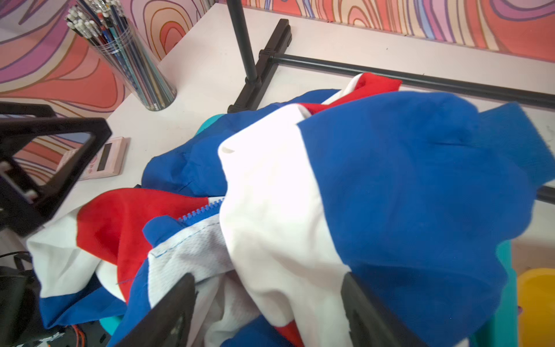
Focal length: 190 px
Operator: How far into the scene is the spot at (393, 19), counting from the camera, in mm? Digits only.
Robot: 464
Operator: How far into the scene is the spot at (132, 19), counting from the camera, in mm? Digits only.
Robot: 504
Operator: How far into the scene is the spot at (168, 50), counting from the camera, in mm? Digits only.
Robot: 610
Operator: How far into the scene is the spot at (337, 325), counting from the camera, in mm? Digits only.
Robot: 88
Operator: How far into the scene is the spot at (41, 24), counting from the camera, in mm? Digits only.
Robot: 379
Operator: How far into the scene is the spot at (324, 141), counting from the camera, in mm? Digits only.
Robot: 101
